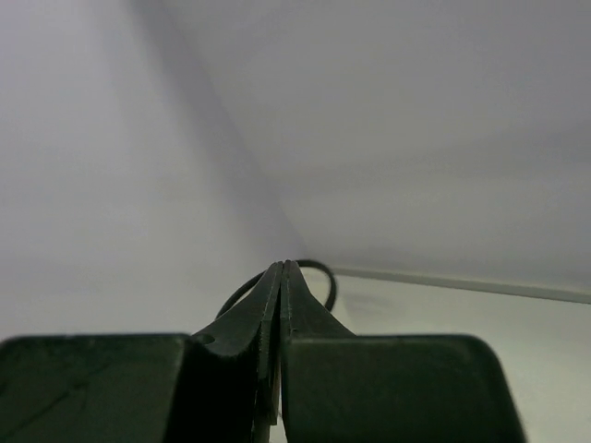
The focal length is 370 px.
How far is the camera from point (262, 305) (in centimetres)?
9.8

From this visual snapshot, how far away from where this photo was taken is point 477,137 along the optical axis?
0.56 meters

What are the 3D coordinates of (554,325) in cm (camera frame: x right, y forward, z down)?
(40.6, 57.0, 16.0)

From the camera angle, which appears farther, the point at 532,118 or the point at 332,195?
the point at 332,195

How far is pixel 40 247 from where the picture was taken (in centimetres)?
60.1

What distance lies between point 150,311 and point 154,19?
587mm

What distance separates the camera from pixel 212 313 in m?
0.82

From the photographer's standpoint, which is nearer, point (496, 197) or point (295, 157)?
point (496, 197)

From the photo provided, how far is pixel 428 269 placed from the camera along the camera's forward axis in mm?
790

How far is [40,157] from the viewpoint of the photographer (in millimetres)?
599

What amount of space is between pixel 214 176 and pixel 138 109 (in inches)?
8.13

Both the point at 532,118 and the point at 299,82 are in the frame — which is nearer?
the point at 532,118

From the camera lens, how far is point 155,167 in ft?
2.40

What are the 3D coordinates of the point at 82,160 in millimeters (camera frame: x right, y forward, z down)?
(-381, 643, -114)

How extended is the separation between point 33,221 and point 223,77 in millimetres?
485

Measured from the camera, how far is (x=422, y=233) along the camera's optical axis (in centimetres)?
74.4

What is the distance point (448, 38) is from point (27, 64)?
65.4cm

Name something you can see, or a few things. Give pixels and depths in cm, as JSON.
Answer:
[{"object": "enclosure wall", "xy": [416, 111], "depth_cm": 59.9}]
